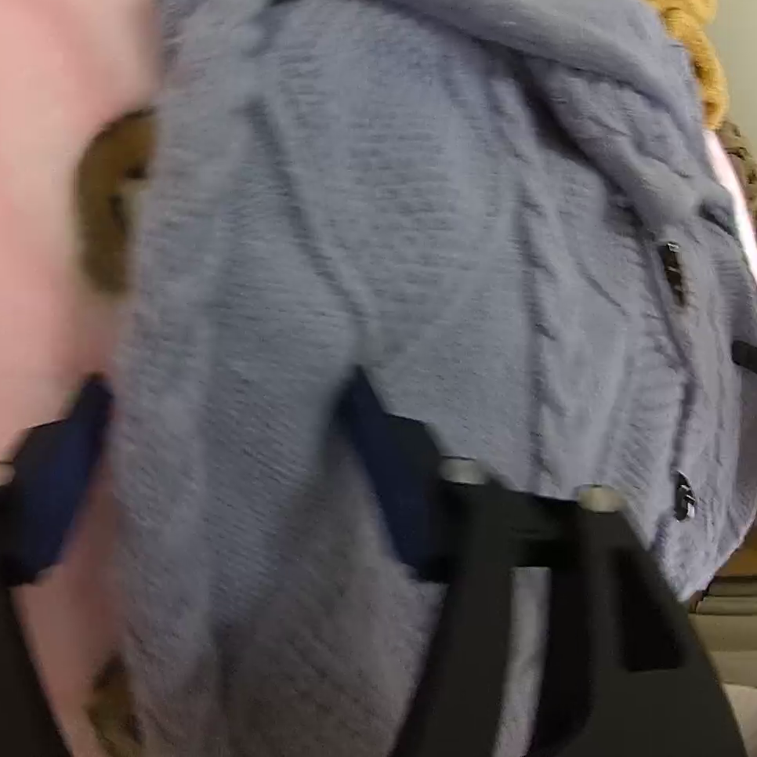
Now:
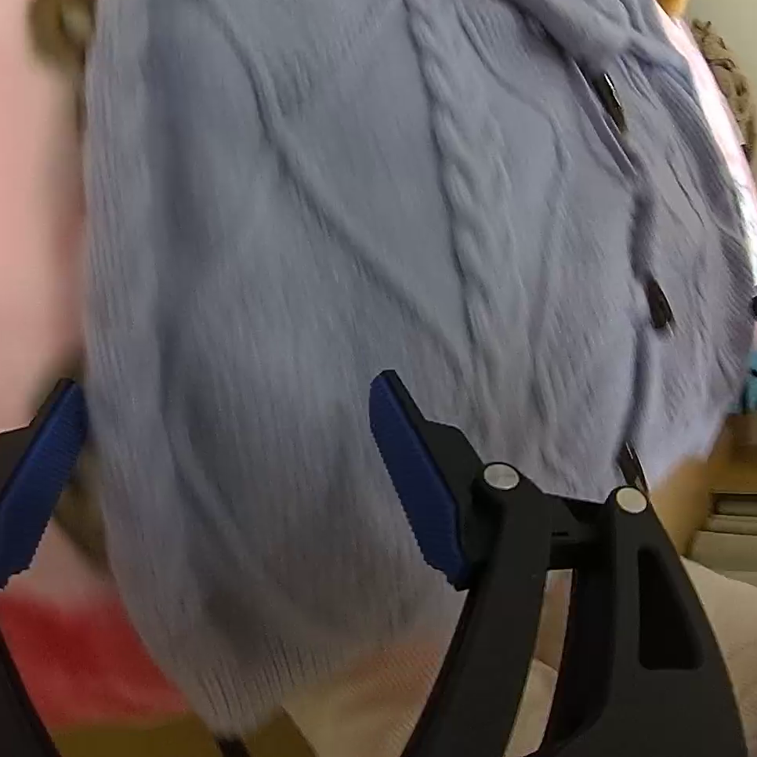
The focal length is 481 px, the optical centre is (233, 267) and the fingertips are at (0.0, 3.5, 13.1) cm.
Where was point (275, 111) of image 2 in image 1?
[379, 359]
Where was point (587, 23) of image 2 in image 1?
[667, 192]
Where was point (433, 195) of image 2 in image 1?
[523, 432]
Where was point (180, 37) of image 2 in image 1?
[265, 250]
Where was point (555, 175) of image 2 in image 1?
[623, 383]
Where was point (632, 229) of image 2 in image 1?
[677, 423]
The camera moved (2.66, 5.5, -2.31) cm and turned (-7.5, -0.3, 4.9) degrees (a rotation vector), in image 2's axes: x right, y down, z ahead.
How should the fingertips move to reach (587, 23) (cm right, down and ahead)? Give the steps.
Match in image 1: (667, 192)
Lens distortion: too large to triangulate
Estimated depth ≈ 18.2 cm
Right of the camera ≈ 19.2 cm
Down from the camera ≈ -13.3 cm
Offset = (right, down, depth) − fingertips = (19.2, -13.3, 18.2) − (0.0, 3.5, 13.1) = (19.2, -16.8, 5.1) cm
If I closed now, would that point be between the fingertips? no
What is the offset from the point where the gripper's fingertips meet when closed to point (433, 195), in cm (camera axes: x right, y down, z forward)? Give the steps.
Match in image 1: (523, 432)
Lens distortion: too large to triangulate
Estimated depth ≈ 15.2 cm
Right of the camera ≈ 6.8 cm
Down from the camera ≈ -2.4 cm
Offset = (right, down, depth) − fingertips = (6.8, -2.4, 15.2) − (0.0, 3.5, 13.1) = (6.8, -5.9, 2.1) cm
If I closed now, would that point be between the fingertips? no
